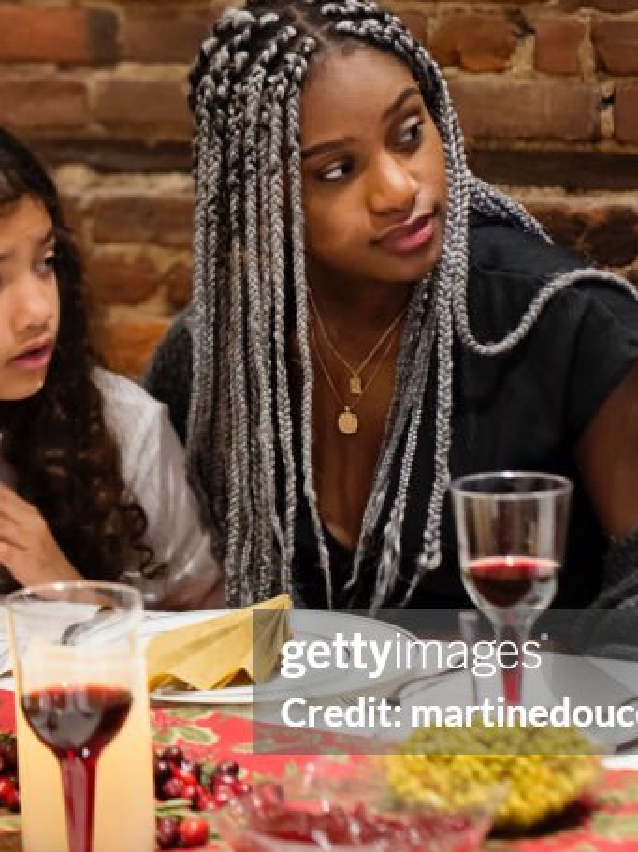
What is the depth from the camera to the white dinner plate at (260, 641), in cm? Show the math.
Edge pixels: (147, 675), (425, 665)
True span across the view ≈ 22.2 cm
Apparent span = sqrt((425 - 147)^2 + (675 - 665)^2) = 278 px
Focal length ≈ 2130 px
Depth = focal length * true span / apparent span = 2130 * 22.2 / 278 = 170.1 cm
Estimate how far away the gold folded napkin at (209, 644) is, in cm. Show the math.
Edge pixels: (147, 673), (287, 634)
True span across the view ≈ 11.5 cm
Apparent span = sqrt((287 - 147)^2 + (673 - 634)^2) = 145 px
Depth = focal length * true span / apparent span = 2130 * 11.5 / 145 = 168.9 cm
